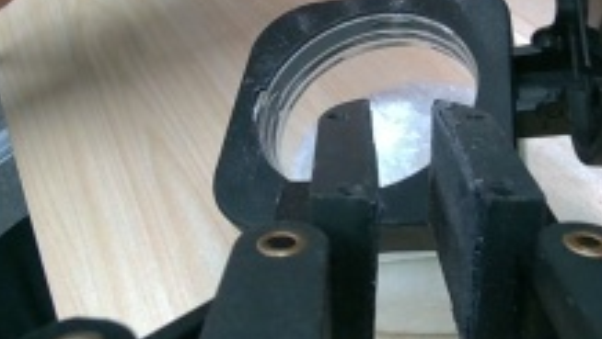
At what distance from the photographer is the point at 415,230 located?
0.357 feet

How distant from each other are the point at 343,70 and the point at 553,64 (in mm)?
72

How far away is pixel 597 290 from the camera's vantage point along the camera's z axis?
6.2cm

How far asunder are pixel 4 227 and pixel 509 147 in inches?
52.64

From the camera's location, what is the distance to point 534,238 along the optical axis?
0.075 m

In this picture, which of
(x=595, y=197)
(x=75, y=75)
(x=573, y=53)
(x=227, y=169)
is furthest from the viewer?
(x=75, y=75)

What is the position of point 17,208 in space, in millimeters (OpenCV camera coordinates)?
(-574, 75, 1280)

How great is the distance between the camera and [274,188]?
14.2 centimetres

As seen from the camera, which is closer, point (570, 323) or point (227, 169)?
point (570, 323)

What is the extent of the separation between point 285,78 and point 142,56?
0.187 m

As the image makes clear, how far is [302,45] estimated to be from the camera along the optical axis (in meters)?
0.166

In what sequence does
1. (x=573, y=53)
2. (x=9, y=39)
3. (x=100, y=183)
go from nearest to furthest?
(x=573, y=53) → (x=100, y=183) → (x=9, y=39)

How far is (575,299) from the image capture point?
0.203 feet

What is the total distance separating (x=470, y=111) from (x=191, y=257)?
170 millimetres

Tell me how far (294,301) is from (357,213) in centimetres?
1.7

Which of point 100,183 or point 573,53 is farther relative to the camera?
point 100,183

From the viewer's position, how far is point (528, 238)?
7.5 centimetres

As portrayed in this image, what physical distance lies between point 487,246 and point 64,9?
376 mm

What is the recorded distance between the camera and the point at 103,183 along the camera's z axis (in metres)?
0.291

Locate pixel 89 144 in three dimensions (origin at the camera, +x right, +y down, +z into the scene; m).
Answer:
(-0.105, -0.013, 0.309)

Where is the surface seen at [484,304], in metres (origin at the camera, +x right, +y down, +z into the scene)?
(0.024, 0.018, 0.079)

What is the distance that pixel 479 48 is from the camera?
143 mm

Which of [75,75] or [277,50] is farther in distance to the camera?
[75,75]
